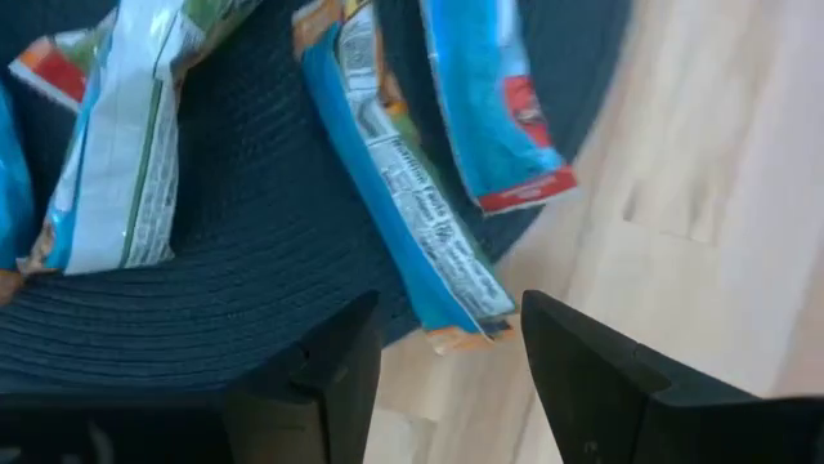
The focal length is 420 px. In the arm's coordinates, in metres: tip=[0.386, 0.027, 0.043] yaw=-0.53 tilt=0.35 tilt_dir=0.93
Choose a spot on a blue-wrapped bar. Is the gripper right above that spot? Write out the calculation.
Blue-wrapped bar: at (401, 193)
Going straight down, the gripper lands at: (443, 291)
Gap right in the image ~ -0.013 m
Gap up in the image ~ 0.032 m
Image right, in the arm's axes = (cos(yaw), sin(yaw)) = (cos(-0.53), sin(-0.53)) = (0.863, -0.506)
Image up, in the arm's axes = (-sin(yaw), cos(yaw)) = (0.506, 0.863)
Move = gap right * image right + gap up * image up = -0.013 * (0.863, -0.506) + 0.032 * (0.506, 0.863) = (0.005, 0.034) m
New position = tip + move = (0.386, 0.027) + (0.005, 0.034) = (0.391, 0.061) m
Distance to move = sqrt(0.005**2 + 0.034**2) = 0.034 m
Lined up (within 0.02 m)? 0.034 >= 0.02, so no
